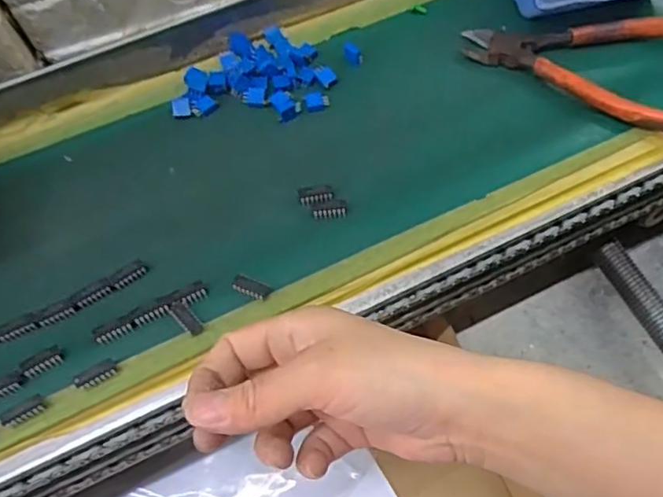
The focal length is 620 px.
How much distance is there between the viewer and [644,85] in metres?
0.39

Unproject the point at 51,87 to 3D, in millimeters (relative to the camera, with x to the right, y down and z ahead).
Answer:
(-158, -88, 394)

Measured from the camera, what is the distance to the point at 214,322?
31.2cm

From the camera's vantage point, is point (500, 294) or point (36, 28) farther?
point (36, 28)

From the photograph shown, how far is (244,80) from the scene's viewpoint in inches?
15.66

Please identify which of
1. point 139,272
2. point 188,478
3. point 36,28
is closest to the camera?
point 139,272

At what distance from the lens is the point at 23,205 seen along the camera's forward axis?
1.226 ft

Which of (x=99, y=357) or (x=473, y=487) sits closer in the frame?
(x=99, y=357)

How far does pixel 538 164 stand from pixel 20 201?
29.2 cm

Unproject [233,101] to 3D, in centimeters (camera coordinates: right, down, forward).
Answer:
(-5.6, -8.5, 39.5)

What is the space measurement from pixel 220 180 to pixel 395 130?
10.4 centimetres

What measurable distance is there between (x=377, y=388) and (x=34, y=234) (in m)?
0.23

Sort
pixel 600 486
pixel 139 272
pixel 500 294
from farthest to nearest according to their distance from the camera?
pixel 500 294
pixel 139 272
pixel 600 486

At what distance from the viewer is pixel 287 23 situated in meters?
0.42

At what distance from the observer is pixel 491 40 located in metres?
0.39

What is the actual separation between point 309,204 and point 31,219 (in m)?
0.16

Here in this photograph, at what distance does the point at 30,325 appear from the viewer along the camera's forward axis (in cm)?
32.6

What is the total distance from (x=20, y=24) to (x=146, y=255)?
0.739 feet

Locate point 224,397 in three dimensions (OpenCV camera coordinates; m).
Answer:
(-0.042, 0.061, 0.247)

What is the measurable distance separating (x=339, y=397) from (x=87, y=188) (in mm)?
221

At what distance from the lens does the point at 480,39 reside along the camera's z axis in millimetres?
396

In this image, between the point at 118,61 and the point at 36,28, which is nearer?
the point at 118,61

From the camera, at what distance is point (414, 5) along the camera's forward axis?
425 mm
